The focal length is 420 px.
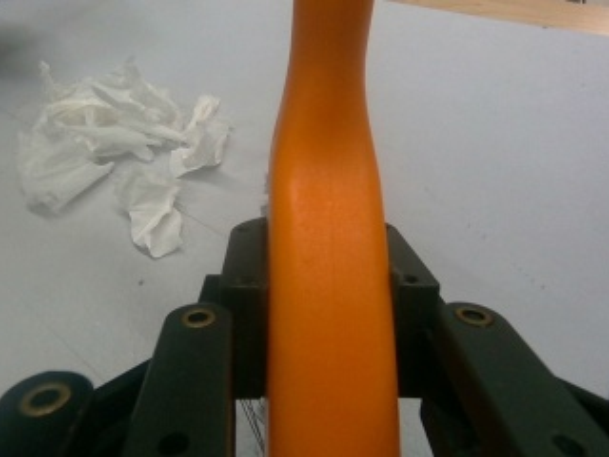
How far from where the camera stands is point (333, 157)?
0.09 metres

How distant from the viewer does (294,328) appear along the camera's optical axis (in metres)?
0.07

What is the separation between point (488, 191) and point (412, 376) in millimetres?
181

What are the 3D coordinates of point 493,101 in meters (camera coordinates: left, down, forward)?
(-0.126, -0.085, 0.287)

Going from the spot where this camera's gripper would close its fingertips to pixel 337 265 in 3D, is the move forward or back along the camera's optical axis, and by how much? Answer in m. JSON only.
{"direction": "back", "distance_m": 0.033}

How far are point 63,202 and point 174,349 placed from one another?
224 mm

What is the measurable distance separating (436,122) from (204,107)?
0.16 metres

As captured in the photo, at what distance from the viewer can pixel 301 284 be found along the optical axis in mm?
77

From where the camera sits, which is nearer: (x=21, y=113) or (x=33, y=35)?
(x=21, y=113)

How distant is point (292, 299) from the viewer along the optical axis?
76 mm

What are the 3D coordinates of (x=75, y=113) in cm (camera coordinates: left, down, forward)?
(15.5, -7.8, 26.7)

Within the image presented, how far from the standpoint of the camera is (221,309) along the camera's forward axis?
0.240 ft

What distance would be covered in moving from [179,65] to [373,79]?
0.547 feet

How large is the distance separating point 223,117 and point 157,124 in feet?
0.17

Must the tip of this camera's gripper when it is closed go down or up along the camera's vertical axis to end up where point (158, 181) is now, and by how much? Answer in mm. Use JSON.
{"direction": "up", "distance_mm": 33}

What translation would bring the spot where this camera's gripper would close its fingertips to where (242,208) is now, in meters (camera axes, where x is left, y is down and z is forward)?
(0.037, -0.018, 0.127)

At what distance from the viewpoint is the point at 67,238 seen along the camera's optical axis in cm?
23.3

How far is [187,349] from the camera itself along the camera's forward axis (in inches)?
2.47

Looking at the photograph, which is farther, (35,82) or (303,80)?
(35,82)

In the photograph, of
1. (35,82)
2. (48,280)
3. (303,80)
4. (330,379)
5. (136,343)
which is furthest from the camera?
(35,82)

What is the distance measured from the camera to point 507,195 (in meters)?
0.23

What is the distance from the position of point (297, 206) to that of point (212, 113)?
0.771ft

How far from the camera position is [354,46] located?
91 millimetres

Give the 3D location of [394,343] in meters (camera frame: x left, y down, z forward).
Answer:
(-0.017, 0.022, 0.080)

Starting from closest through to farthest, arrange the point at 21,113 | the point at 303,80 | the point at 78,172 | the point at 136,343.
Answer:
1. the point at 303,80
2. the point at 136,343
3. the point at 78,172
4. the point at 21,113

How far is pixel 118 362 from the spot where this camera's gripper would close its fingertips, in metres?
0.12

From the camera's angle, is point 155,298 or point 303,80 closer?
point 303,80
